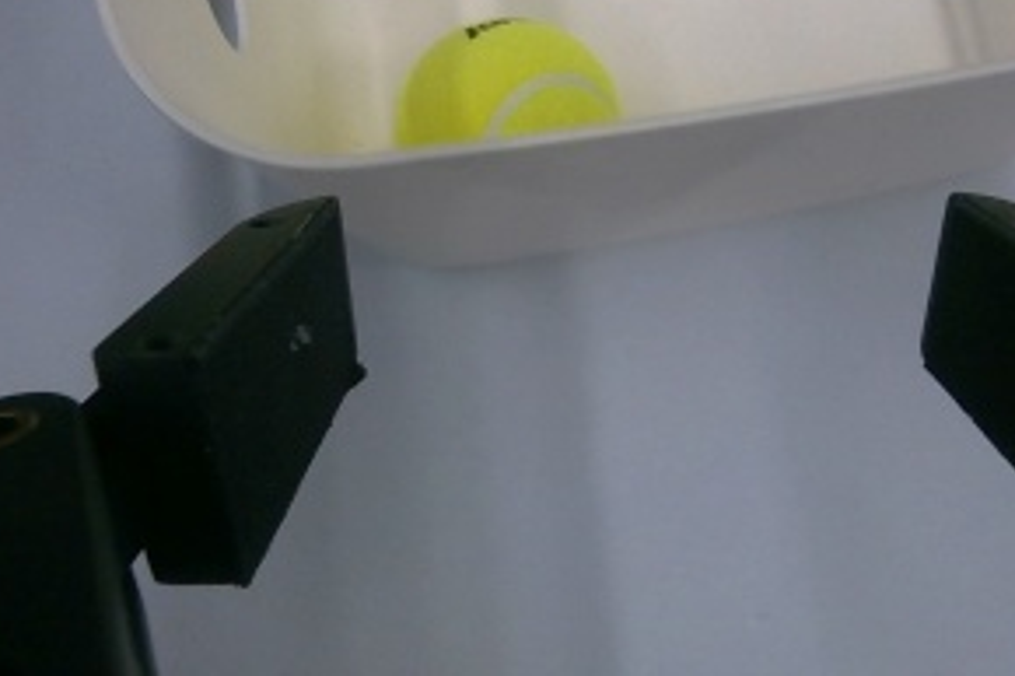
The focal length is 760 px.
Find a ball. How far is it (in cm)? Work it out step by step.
Pixel: (505, 82)
Edge pixels: (402, 90), (604, 67)
Apparent size = √((604 − 402)² + (90 − 67)²) = 203 px
Physical size ≈ 5.6 cm
Depth = focal length × physical size ÷ apparent size = 760 × 5.6 ÷ 203 = 21.0 cm
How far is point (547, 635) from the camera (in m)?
0.24
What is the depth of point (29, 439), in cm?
6.3
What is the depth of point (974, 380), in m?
0.10
